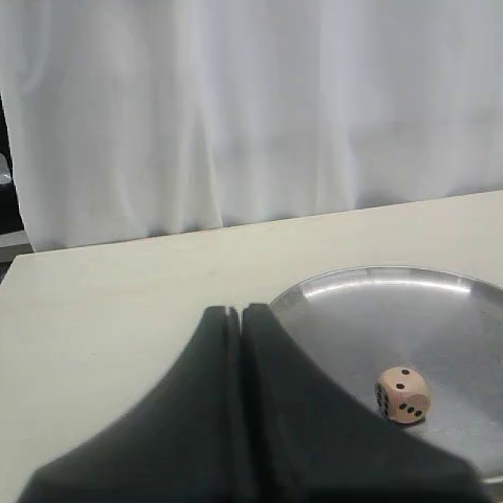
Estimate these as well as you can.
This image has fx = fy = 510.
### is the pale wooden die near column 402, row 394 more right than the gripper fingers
yep

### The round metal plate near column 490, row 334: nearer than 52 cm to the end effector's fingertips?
yep

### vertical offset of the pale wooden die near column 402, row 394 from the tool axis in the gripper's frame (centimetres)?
For the arm to point straight at the pale wooden die near column 402, row 394, its up/down shift in the gripper frame is 16.0 cm down.

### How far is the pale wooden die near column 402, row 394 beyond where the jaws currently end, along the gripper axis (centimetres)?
19.3 cm ahead.

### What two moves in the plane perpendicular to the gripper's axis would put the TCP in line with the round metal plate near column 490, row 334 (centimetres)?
It's 21.8 cm right and 17.1 cm down in the gripper's frame.

